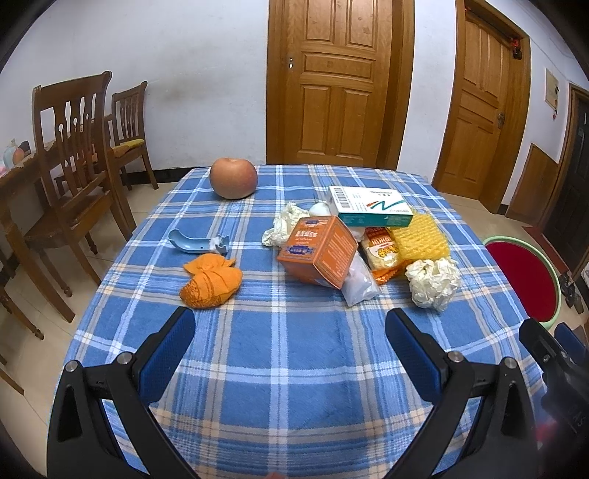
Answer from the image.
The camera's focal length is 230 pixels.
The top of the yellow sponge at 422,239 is 0.053 meters above the table.
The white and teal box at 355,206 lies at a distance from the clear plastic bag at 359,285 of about 0.080 meters.
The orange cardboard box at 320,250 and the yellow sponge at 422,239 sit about 0.117 meters from each other.
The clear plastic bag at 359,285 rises 0.030 meters from the table.
